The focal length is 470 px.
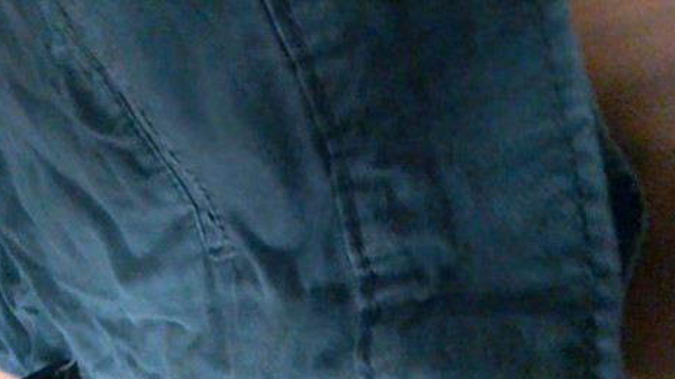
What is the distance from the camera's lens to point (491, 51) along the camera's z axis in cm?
8.4

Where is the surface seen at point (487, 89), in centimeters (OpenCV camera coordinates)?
(2.6, -1.8, 8.6)

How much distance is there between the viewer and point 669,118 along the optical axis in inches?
2.89

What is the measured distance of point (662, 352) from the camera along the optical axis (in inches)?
3.29

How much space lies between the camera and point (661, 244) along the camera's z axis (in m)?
0.079

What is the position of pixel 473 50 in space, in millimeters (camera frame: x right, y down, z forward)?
(24, -24, 86)

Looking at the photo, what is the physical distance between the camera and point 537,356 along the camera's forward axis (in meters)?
0.087

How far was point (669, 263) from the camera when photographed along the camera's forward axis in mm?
79

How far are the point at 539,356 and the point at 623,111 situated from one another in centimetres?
4.4

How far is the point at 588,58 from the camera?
0.077 m

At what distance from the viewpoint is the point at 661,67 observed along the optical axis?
72 mm

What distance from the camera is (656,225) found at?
78mm

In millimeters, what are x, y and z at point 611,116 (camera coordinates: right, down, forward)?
(43, -11, 78)
